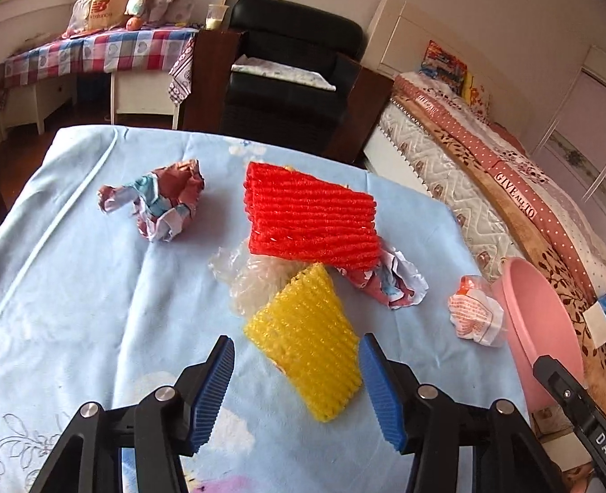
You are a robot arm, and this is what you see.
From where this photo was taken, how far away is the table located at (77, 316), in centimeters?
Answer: About 13.0 centimeters.
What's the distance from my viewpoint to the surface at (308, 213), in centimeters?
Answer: About 16.6 centimeters.
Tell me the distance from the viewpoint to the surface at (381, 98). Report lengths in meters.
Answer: About 1.174 meters.
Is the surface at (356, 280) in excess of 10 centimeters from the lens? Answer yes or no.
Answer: Yes.
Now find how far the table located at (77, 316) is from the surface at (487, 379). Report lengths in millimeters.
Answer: About 342 millimeters.
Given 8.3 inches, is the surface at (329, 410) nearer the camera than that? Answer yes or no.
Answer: Yes.
